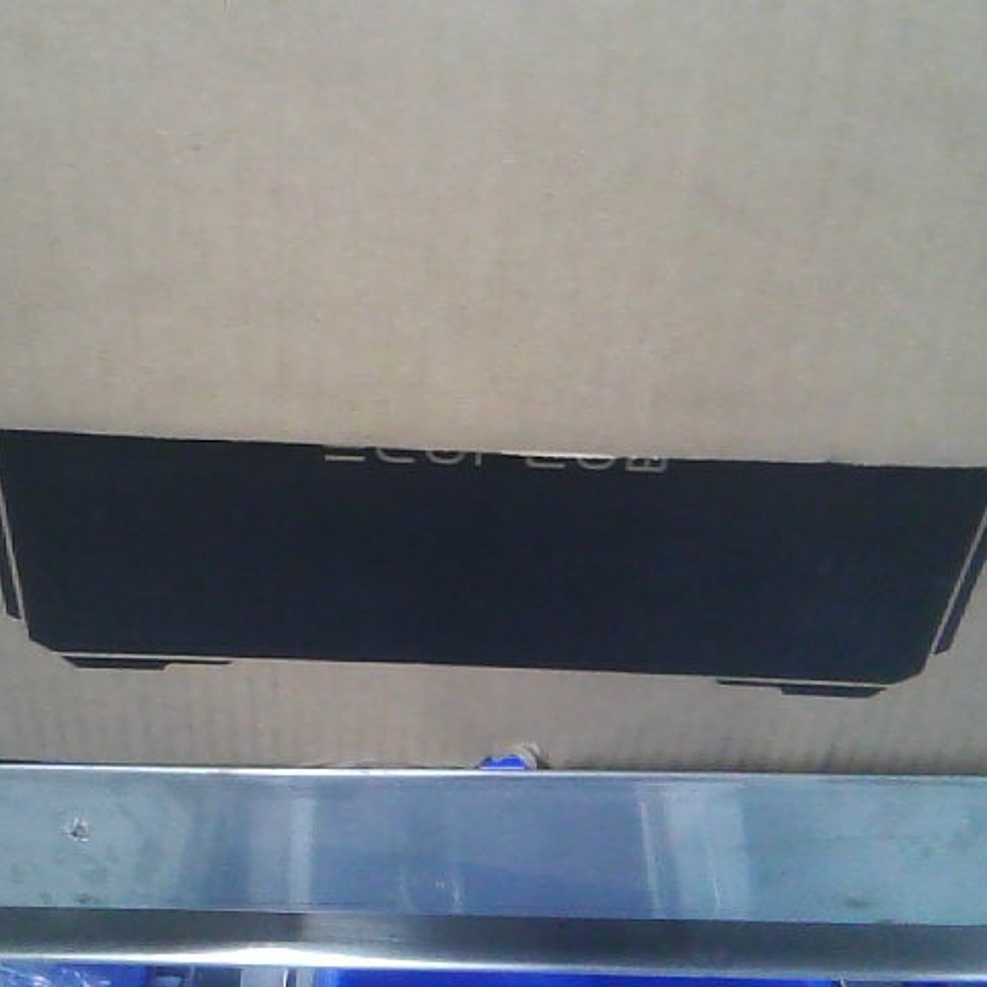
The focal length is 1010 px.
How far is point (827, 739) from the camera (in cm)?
29.2
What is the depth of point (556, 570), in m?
0.263
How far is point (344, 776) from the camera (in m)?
0.299
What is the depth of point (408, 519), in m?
0.256
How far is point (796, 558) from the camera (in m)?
0.261
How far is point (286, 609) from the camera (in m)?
0.271
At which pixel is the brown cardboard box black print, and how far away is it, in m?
(66, 441), 0.245 m
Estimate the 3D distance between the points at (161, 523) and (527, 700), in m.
0.113
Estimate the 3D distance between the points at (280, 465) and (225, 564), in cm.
3.3
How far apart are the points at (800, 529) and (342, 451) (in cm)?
11.7
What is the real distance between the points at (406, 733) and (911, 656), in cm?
14.1
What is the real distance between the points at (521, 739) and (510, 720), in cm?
0.8
